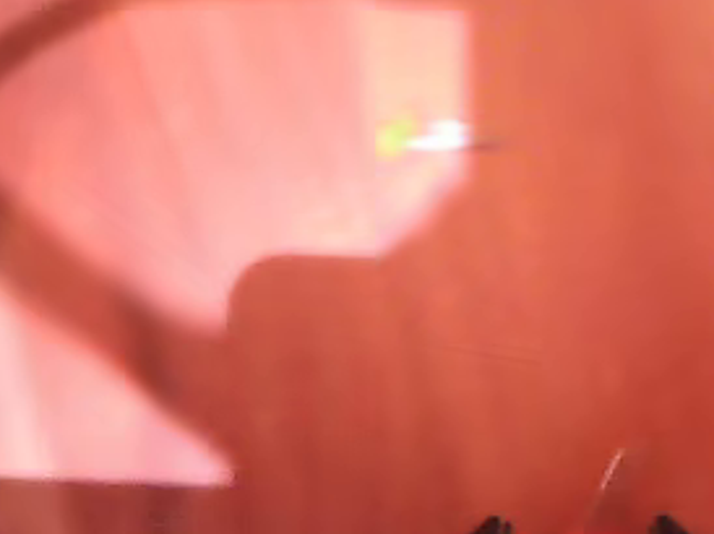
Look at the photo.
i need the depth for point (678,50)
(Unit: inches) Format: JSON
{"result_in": 4.9}

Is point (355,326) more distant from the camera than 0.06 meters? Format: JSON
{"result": true}

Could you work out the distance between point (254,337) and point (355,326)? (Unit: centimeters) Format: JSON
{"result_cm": 1.2}

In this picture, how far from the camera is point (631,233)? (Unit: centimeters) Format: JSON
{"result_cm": 12.7}

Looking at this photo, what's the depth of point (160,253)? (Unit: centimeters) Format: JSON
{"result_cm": 14.1}

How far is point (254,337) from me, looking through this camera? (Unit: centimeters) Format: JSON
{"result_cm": 13.9}

